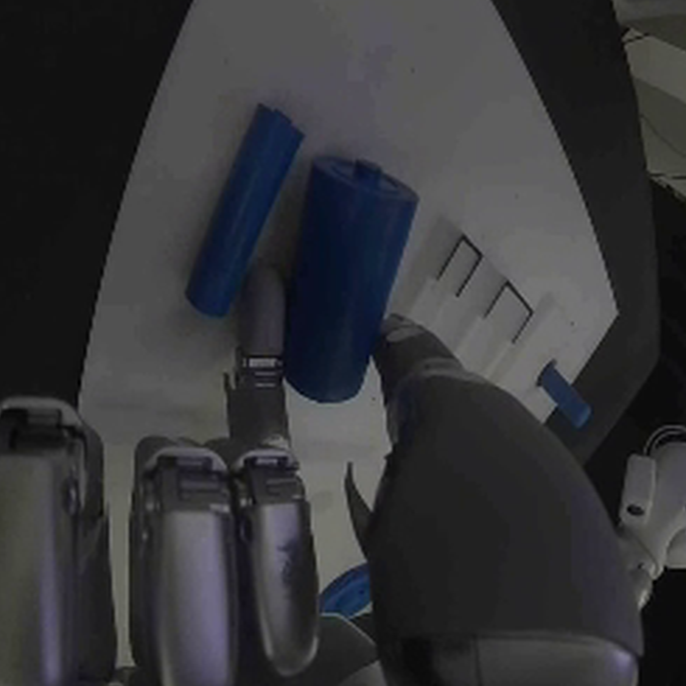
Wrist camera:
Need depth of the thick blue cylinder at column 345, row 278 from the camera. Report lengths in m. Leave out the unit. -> 0.110
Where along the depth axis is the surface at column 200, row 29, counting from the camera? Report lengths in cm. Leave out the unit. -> 8.5
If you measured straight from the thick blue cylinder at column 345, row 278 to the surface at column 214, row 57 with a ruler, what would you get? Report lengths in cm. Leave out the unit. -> 6.3
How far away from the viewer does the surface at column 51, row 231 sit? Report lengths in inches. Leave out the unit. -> 3.6
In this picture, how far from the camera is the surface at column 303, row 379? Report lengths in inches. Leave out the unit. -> 4.9
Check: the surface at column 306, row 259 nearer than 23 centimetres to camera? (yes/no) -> Yes.
